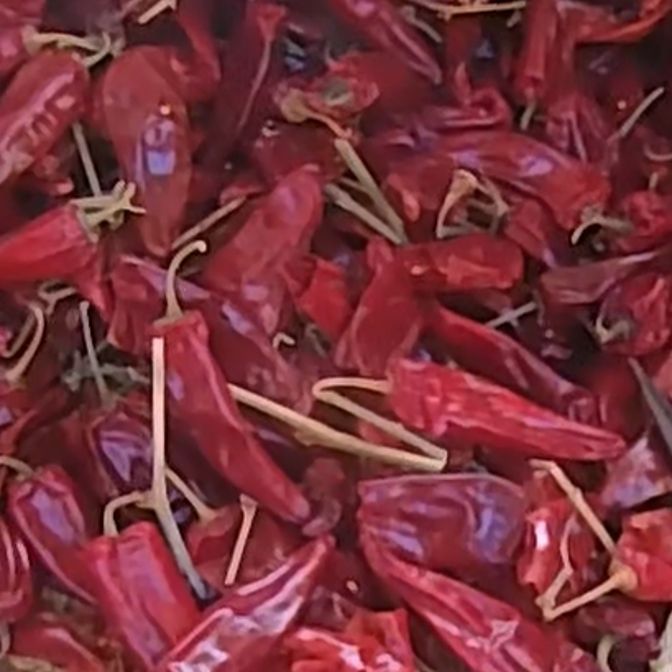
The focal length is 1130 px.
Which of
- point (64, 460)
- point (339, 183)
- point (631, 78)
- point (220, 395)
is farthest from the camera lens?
point (631, 78)

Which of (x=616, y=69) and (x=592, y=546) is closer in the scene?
(x=592, y=546)

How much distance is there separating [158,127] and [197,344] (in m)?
0.10

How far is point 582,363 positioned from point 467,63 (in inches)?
6.24

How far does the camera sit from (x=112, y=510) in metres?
0.43

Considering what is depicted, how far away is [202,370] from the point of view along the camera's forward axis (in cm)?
42.3

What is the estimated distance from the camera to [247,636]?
38.6 centimetres

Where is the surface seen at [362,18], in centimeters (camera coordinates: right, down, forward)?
(1.1, -14.5, 53.3)

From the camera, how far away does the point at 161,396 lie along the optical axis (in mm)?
426

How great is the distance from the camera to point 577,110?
53.5 cm

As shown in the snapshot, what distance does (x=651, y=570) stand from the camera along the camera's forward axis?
0.41m

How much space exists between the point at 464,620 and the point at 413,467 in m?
0.06

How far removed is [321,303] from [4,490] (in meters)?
0.15

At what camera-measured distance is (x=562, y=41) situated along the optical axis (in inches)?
21.71

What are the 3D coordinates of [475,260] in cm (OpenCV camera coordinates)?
(5.9, -3.2, 49.2)

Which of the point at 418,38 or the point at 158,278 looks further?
the point at 418,38

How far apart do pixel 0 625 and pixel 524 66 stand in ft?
1.13

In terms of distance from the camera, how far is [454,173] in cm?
50.6

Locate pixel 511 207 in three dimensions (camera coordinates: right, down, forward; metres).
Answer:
(0.078, -0.056, 0.515)

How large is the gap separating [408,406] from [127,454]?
0.11m

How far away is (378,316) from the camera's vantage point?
455 millimetres

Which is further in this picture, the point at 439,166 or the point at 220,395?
the point at 439,166

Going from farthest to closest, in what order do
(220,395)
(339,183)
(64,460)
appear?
1. (339,183)
2. (64,460)
3. (220,395)
